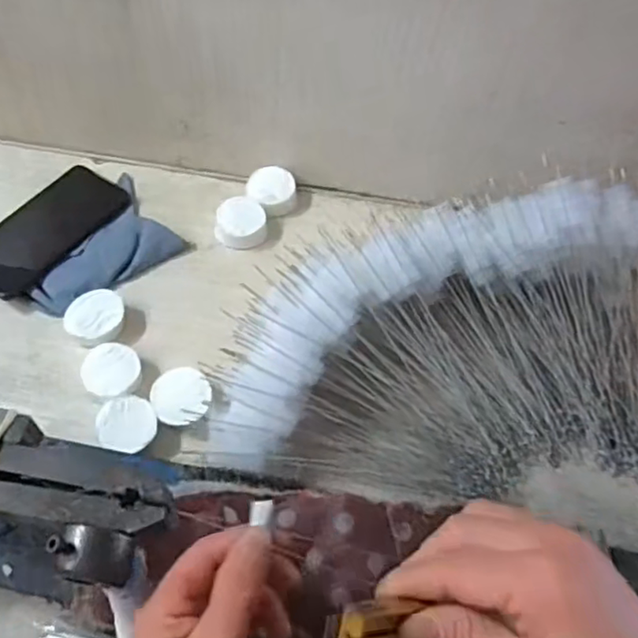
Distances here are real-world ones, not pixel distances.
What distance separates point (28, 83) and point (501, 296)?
49.0cm

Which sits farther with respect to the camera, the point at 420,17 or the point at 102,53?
the point at 102,53

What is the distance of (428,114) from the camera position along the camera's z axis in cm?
53.7

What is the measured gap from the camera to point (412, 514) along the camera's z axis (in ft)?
1.39

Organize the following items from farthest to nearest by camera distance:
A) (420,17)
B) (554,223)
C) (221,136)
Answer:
1. (221,136)
2. (554,223)
3. (420,17)

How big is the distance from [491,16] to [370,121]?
0.14 m

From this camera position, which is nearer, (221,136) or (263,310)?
(263,310)

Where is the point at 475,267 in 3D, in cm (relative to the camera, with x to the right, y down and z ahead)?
(12.7, -4.4, 51.9)

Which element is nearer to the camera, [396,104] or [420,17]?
[420,17]

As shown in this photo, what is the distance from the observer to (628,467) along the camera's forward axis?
0.52 metres

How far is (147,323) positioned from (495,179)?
345mm

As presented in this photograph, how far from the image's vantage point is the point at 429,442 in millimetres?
499

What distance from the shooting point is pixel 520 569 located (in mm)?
274

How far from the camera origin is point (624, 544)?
502mm

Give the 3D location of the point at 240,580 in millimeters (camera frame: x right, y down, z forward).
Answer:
(-40, 128, 315)

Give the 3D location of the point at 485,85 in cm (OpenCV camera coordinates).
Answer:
(13.6, -19.4, 50.6)

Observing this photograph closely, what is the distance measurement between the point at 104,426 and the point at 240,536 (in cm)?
19.4

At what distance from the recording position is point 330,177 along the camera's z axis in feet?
2.04

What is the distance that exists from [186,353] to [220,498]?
144 mm

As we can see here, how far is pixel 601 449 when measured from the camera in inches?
20.61

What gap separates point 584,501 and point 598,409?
0.07m

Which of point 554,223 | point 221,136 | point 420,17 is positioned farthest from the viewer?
point 221,136

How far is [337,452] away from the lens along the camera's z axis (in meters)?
0.48
